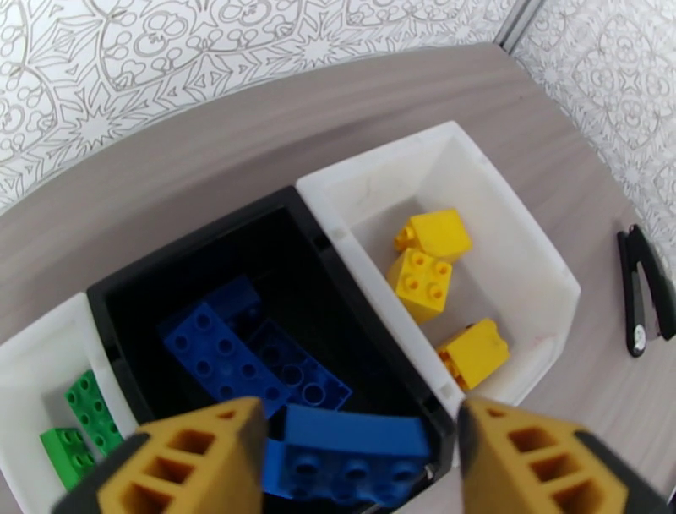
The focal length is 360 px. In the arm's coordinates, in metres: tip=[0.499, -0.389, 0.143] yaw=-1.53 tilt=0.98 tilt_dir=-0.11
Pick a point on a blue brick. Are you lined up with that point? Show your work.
Blue brick: at (347, 461)
Where the gripper would land if lowered vertically: (311, 416)
Offset right in the image ≈ -0.005 m (as if seen from straight overhead; perspective puts the point's pixel right of the landing spot)
Offset up in the image ≈ -0.013 m
Image right, in the arm's axes = (cos(yaw), sin(yaw)) = (cos(-1.53), sin(-1.53)) = (0.041, -0.999)
Image up, in the arm's axes = (-sin(yaw), cos(yaw)) = (0.999, 0.041)
Move = offset right · image right + offset up · image up = -0.005 · (0.041, -0.999) + (-0.013) · (0.999, 0.041) = (-0.013, 0.004) m
New position = tip + move = (0.499, -0.389) + (-0.013, 0.004) = (0.486, -0.385) m
Length of the move = √((-0.013)² + 0.004²) = 0.014 m
Lined up (within 0.02 m)? 0.014 < 0.02, so yes
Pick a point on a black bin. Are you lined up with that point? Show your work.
Black bin: at (279, 219)
Where the gripper would land if lowered vertically: (311, 416)
Offset right in the image ≈ -0.028 m
Offset up in the image ≈ 0.093 m
Image right, in the arm's axes = (cos(yaw), sin(yaw)) = (cos(-1.53), sin(-1.53)) = (0.041, -0.999)
Image up, in the arm's axes = (-sin(yaw), cos(yaw)) = (0.999, 0.041)
Move = offset right · image right + offset up · image up = -0.028 · (0.041, -0.999) + 0.093 · (0.999, 0.041) = (0.092, 0.032) m
New position = tip + move = (0.499, -0.389) + (0.092, 0.032) = (0.591, -0.357) m
Length of the move = √(0.092² + 0.032²) = 0.097 m
Lined up (within 0.02 m)? 0.097 ≥ 0.02, so no
